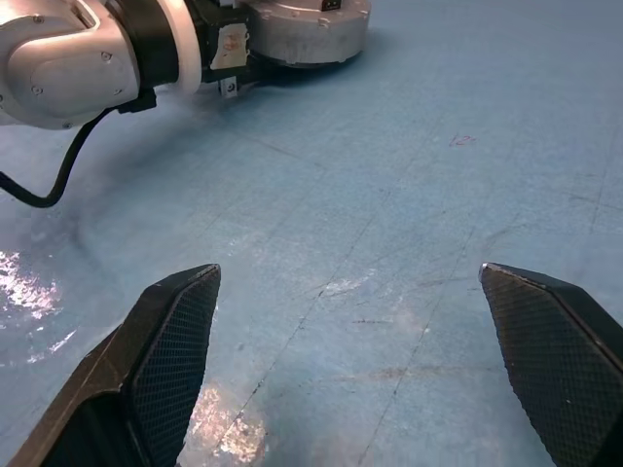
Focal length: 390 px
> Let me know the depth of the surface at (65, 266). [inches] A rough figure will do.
~7 in
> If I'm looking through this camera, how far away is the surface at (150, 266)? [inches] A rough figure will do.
~7 in
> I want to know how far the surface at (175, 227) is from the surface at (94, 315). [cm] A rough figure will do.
~5 cm
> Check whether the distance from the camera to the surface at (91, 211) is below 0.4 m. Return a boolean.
true
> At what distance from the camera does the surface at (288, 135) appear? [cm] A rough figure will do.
~23 cm
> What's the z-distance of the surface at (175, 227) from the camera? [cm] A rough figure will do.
~19 cm
